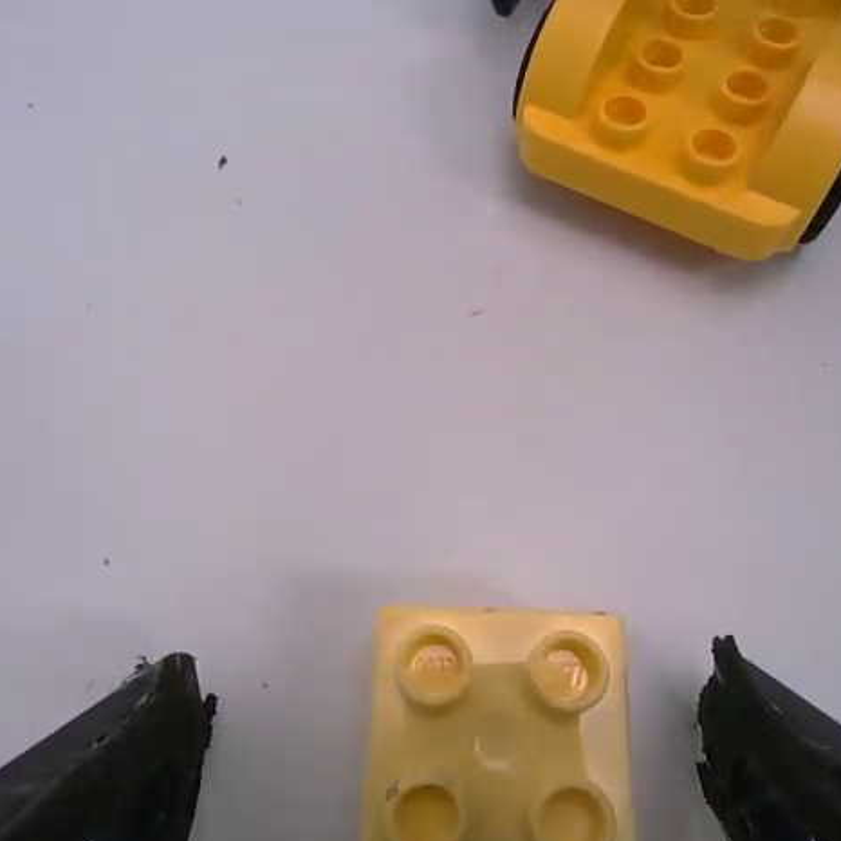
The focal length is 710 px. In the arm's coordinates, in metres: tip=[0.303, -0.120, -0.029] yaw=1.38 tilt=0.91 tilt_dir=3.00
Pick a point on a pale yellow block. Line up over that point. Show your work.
Pale yellow block: pixel (500, 740)
Going straight down, the gripper lands at: (448, 695)
Error right in the image ~ 0.007 m
Error up in the image ~ -0.006 m
Image right, in the arm's axes = (cos(yaw), sin(yaw)) = (cos(1.38), sin(1.38)) = (0.190, 0.982)
Image up, in the arm's axes = (-sin(yaw), cos(yaw)) = (-0.982, 0.190)
Move = error right * image right + error up * image up = 0.007 * (0.190, 0.982) + (-0.006) * (-0.982, 0.190) = (0.007, 0.006) m
Goal = tip + move = (0.303, -0.120) + (0.007, 0.006) = (0.310, -0.114) m
Length of the move = sqrt(0.007**2 + 0.006**2) = 0.009 m
Lined up to begin with (within 0.02 m)? 0.009 < 0.02, so yes
